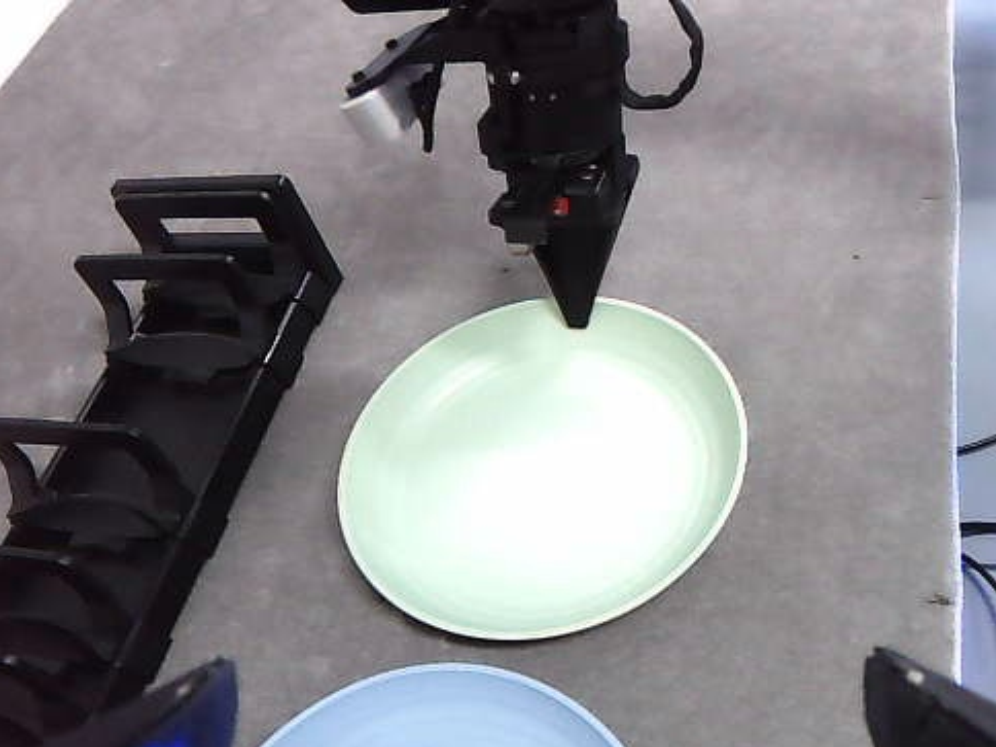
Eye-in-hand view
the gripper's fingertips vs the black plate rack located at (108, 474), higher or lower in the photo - lower
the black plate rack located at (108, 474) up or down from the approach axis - down
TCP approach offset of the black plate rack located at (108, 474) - 363mm
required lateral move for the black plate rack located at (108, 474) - left
